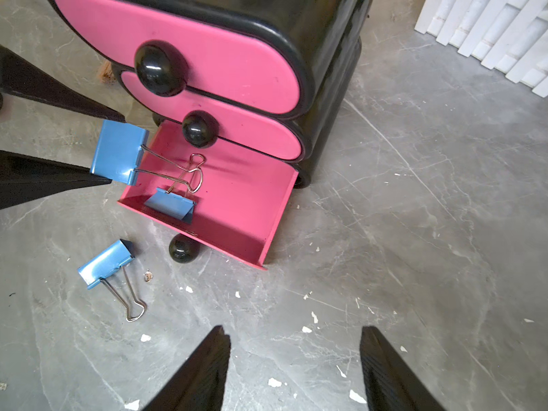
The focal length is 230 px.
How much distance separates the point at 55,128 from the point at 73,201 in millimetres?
122

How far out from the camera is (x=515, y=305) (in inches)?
8.61

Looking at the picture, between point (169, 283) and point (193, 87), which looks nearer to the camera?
point (193, 87)

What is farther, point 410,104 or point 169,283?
point 410,104

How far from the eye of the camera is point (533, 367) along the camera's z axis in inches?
7.93

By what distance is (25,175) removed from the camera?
0.170 metres

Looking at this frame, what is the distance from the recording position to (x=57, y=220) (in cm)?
30.5

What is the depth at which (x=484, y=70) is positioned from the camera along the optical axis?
1.023ft

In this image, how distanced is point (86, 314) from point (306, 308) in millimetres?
237

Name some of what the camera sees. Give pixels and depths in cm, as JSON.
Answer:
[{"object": "held blue clip", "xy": [119, 151], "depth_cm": 21.5}, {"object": "black knob", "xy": [182, 248], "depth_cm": 24.3}]

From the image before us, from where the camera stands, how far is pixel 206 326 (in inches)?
9.72

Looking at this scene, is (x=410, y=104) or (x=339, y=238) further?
(x=410, y=104)

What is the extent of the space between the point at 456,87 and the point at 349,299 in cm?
31.1

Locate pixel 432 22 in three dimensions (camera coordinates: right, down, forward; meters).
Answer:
(0.236, -0.255, 0.329)

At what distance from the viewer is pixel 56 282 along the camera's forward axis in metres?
0.280

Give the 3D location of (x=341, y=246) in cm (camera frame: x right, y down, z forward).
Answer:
(7.7, 4.3, 25.7)

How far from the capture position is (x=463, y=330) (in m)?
0.218

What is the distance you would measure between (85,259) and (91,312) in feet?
0.191
